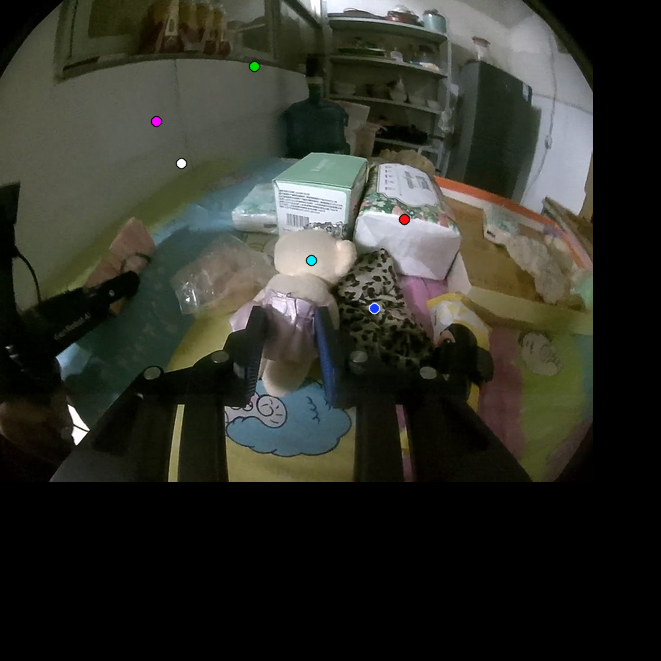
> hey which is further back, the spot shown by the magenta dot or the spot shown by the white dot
the spot shown by the white dot
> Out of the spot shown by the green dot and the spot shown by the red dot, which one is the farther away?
the spot shown by the green dot
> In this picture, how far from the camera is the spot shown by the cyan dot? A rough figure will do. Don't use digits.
thirteen centimetres
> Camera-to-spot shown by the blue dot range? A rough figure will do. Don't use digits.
thirteen centimetres
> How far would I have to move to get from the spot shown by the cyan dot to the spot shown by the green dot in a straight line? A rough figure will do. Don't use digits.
seventy-seven centimetres
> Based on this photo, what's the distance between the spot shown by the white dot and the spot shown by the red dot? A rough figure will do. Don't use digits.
forty-five centimetres
